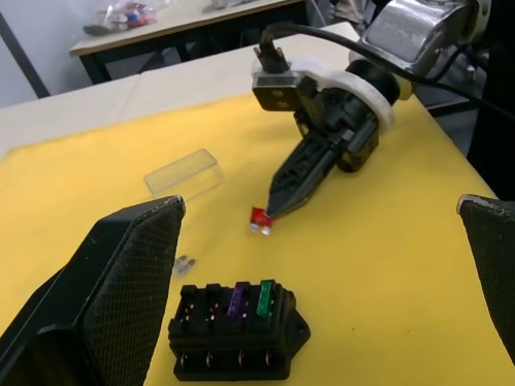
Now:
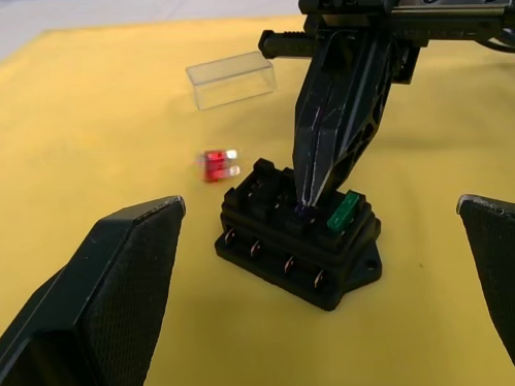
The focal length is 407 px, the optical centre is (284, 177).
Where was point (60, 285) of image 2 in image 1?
on the gripper
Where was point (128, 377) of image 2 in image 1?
on the gripper
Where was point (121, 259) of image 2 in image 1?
on the gripper
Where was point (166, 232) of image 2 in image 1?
on the gripper
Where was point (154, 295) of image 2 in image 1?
on the gripper
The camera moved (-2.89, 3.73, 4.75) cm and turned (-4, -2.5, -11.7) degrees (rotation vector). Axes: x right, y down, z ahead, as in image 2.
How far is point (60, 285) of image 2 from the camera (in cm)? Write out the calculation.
In image 1: it moves with the camera, so can't triangulate
Depth by eye ≈ 6.3 cm
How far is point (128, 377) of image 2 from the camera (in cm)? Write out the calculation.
In image 1: it moves with the camera, so can't triangulate
Depth by eye ≈ 6.9 cm
